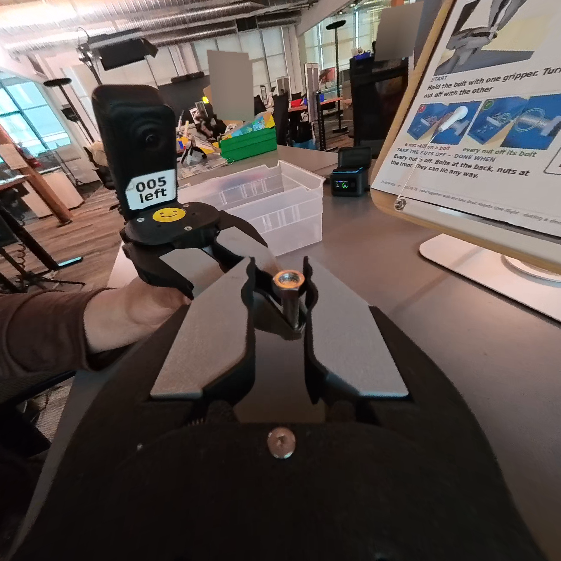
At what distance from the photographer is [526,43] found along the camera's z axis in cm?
18.2

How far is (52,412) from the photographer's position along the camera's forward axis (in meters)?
1.17

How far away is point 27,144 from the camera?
4825 mm

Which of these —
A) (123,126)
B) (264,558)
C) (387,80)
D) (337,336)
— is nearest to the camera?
(264,558)

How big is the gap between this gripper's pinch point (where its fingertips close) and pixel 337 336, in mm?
82

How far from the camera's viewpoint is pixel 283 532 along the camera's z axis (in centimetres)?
3.9

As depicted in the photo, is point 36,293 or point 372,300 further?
point 36,293

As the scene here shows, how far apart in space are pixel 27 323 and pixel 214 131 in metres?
3.96

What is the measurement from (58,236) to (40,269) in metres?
1.27

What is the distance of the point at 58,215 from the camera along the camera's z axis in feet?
13.05

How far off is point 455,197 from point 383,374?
221mm

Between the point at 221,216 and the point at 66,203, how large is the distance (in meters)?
6.33

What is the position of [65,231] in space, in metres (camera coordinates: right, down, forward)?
(-3.375, -0.770, 3.702)

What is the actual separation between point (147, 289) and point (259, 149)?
1.18 metres

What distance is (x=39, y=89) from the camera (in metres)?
4.77

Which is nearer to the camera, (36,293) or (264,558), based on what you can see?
(264,558)

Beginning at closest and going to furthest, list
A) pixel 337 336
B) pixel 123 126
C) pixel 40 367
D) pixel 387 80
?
pixel 337 336, pixel 123 126, pixel 40 367, pixel 387 80

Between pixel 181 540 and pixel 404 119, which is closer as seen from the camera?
pixel 181 540

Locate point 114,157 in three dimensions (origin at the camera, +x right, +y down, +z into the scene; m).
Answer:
(-0.108, -0.081, 0.154)

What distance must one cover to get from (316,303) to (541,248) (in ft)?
0.58

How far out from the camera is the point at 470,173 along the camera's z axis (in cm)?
20.9

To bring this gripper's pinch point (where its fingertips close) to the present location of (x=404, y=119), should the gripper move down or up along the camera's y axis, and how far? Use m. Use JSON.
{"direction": "up", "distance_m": 0.168}

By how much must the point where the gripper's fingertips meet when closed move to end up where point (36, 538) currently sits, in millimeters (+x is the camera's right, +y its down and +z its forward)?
(-42, 58, -112)

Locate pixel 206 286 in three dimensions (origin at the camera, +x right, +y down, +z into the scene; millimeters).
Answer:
(-44, 4, 142)

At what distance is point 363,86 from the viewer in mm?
1242

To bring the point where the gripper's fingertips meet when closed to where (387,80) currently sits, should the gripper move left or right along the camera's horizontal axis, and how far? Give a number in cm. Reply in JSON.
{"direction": "right", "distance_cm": 53.5}

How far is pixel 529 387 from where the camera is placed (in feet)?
0.58
